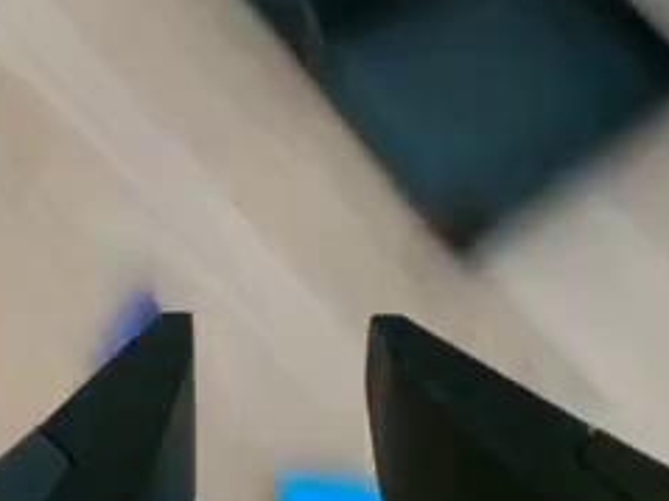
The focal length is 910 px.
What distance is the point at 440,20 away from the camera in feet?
1.045

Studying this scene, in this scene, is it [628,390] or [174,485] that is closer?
[174,485]

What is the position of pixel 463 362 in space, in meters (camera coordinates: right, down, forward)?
(0.012, 0.011, 0.093)

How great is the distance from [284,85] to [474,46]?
0.218ft

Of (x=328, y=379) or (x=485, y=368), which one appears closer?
(x=485, y=368)

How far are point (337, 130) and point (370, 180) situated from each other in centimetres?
2.1

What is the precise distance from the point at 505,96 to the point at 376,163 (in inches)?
1.91

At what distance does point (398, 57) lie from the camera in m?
0.313

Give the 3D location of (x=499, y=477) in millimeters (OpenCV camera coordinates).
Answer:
(12, 17, 73)

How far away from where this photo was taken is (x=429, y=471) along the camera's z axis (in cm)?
8.7

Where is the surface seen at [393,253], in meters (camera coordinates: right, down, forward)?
(0.018, 0.001, 0.304)

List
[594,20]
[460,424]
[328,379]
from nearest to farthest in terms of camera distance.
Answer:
[460,424] < [328,379] < [594,20]

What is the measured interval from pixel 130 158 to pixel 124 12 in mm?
56

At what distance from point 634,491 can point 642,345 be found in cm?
24.7

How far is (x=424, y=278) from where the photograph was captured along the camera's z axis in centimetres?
30.3

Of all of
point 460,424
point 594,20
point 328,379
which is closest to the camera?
point 460,424

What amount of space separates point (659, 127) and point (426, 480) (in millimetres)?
255

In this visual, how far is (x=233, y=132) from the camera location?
310 millimetres

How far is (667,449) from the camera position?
29.7 cm

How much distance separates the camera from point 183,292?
29.7 centimetres

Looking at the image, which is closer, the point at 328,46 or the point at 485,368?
the point at 485,368

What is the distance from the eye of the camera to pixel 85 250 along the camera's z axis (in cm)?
29.8

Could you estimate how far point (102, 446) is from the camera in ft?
0.226
